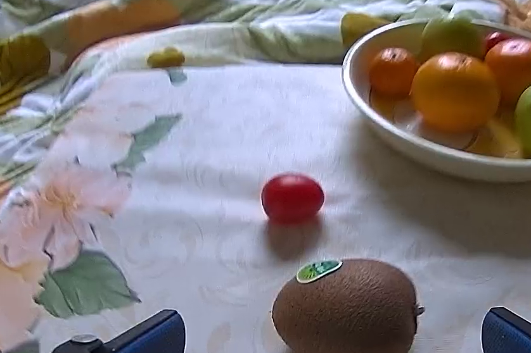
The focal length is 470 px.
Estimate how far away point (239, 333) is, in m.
0.216
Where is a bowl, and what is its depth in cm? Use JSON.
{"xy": [476, 165], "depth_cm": 25.0}
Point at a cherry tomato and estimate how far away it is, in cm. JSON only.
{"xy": [292, 198], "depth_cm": 25.2}
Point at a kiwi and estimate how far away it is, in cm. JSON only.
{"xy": [346, 312], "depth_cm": 18.4}
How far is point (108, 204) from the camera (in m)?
0.278
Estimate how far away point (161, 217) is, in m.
0.269
